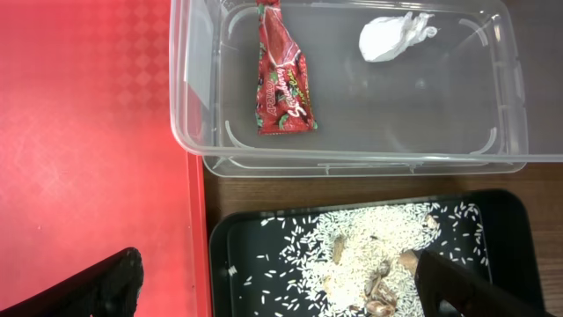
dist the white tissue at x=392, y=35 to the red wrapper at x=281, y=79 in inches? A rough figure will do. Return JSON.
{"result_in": 4}
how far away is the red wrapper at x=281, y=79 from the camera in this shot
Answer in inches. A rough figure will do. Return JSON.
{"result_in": 11}
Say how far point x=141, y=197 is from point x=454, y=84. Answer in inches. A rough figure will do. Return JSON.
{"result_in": 13}
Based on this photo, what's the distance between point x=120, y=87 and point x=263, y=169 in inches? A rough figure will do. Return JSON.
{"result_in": 6}
